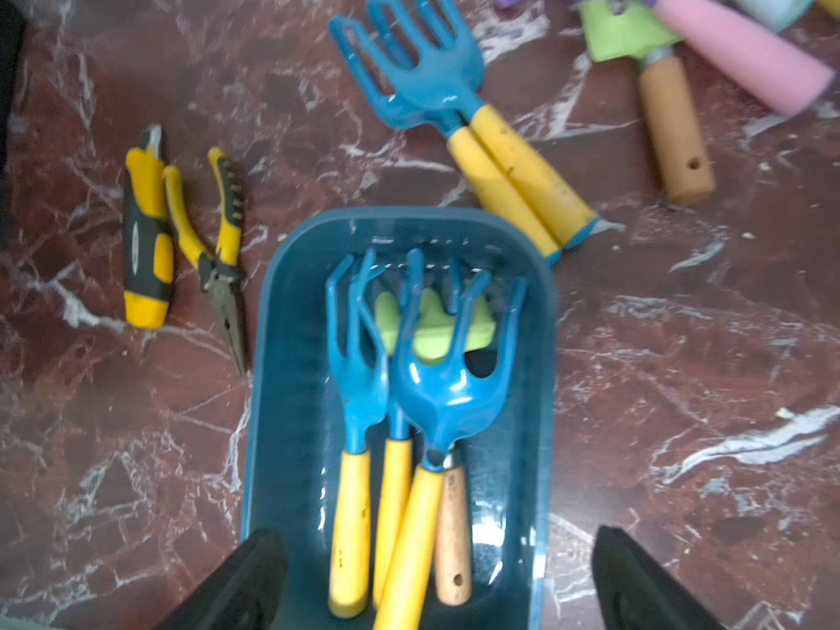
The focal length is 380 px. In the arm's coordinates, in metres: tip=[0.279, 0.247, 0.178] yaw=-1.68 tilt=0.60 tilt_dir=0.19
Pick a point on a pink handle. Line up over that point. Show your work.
Pink handle: at (759, 60)
Spot straight below the gripper: (484, 438)
Offset right in the image: about 0.159 m
Offset up in the image: about 0.208 m
Image right, in the arm's axes = (cos(yaw), sin(yaw)) = (cos(-1.68), sin(-1.68)) = (-0.109, -0.994)
Image up, in the arm's axes = (-sin(yaw), cos(yaw)) = (0.994, -0.109)
Move = offset right * image right + offset up * image up = 0.159 * (-0.109, -0.994) + 0.208 * (0.994, -0.109) = (0.189, -0.181) m
Goal = tip + move = (0.279, 0.247) + (0.189, -0.181) = (0.468, 0.066) m
Length of the move = sqrt(0.189^2 + (-0.181)^2) = 0.262 m
Lined up to begin with (within 0.02 m)? 0.262 >= 0.02, so no
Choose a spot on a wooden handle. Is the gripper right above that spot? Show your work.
Wooden handle: at (666, 91)
Spot straight below the gripper: (484, 438)
Offset right in the image: about 0.110 m
Offset up in the image: about 0.197 m
Image right, in the arm's axes = (cos(yaw), sin(yaw)) = (cos(-1.68), sin(-1.68)) = (-0.109, -0.994)
Image up, in the arm's axes = (-sin(yaw), cos(yaw)) = (0.994, -0.109)
Move = offset right * image right + offset up * image up = 0.110 * (-0.109, -0.994) + 0.197 * (0.994, -0.109) = (0.184, -0.131) m
Goal = tip + move = (0.279, 0.247) + (0.184, -0.131) = (0.463, 0.116) m
Length of the move = sqrt(0.184^2 + (-0.131)^2) = 0.226 m
Lined up (within 0.02 m)? 0.226 >= 0.02, so no
